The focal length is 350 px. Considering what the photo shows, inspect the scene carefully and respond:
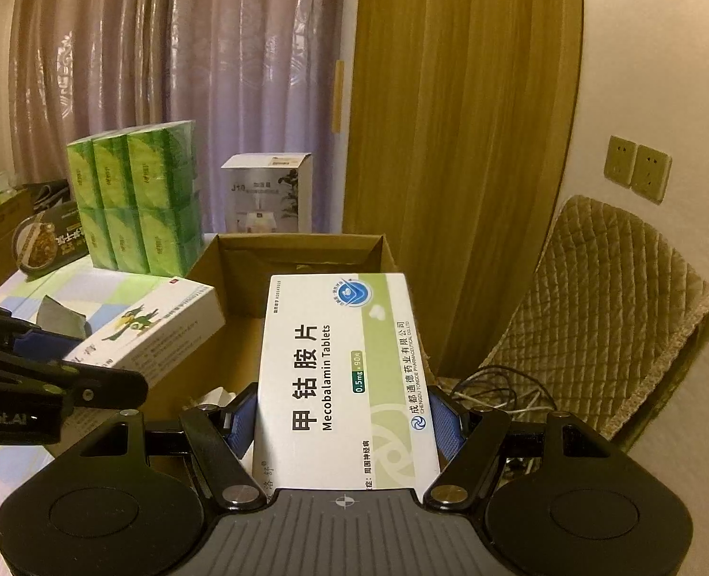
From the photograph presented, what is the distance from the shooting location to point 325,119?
1365 millimetres

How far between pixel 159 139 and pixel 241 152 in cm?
102.8

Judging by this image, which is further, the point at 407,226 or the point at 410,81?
the point at 407,226

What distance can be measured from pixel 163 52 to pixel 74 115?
1.843 feet

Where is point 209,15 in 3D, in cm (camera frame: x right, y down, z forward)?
(-59.8, -117.1, 109.6)

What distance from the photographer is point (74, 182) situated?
490mm

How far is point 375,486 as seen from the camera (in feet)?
0.341

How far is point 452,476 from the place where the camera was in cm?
6.2

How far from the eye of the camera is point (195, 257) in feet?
1.927

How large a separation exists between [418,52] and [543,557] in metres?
0.731

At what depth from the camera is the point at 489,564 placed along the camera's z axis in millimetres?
38

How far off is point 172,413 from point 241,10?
5.024ft

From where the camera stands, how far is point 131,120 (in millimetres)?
1232

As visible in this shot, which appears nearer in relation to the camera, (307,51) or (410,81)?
(410,81)

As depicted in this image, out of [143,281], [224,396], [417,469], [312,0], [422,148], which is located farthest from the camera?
[312,0]

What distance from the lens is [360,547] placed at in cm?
4.3

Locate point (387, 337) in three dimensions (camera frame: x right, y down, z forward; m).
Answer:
(0.013, 0.020, 0.145)

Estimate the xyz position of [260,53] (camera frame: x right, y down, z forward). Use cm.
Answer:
(-37.5, -97.0, 120.2)

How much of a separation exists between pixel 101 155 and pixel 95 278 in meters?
0.237

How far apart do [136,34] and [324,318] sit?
5.542ft

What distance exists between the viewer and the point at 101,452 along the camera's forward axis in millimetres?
62

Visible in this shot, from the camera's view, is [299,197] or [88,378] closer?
[88,378]

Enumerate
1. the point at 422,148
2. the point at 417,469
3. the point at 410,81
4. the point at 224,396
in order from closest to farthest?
1. the point at 417,469
2. the point at 224,396
3. the point at 410,81
4. the point at 422,148
